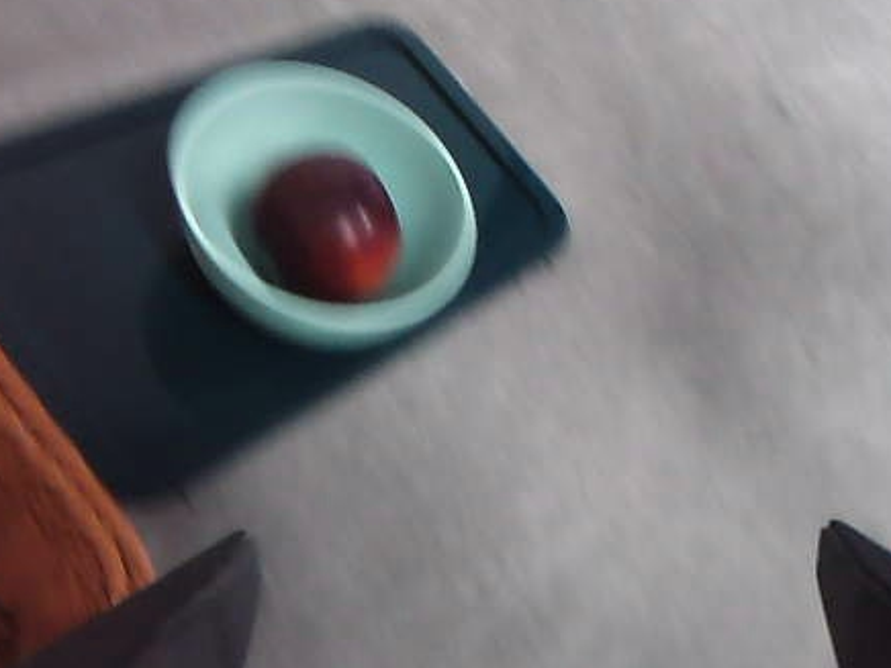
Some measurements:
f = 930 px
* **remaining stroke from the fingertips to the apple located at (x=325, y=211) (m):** 0.262
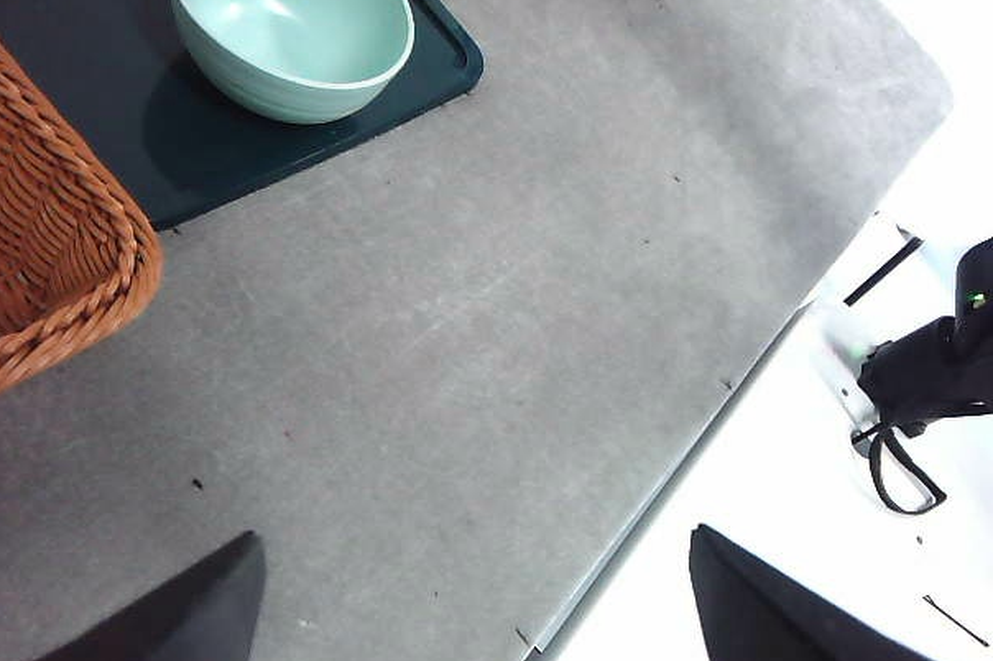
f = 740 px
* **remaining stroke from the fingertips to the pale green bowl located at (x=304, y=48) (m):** 0.355
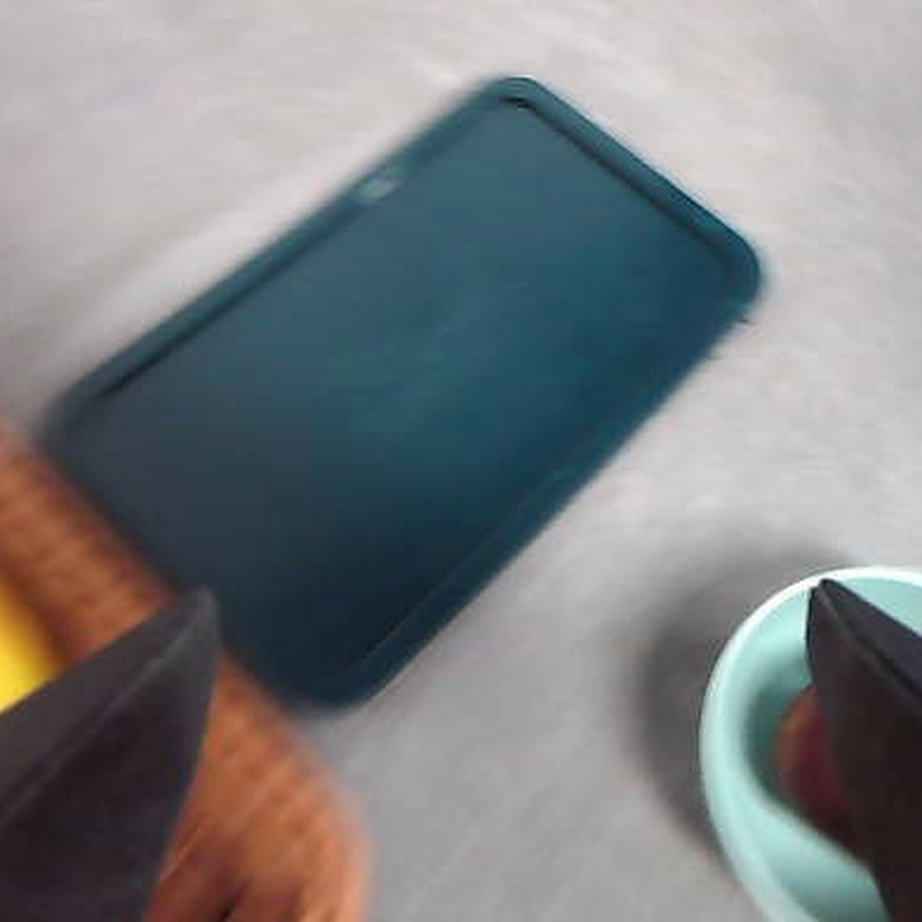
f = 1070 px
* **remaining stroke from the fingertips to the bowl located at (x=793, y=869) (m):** 0.166
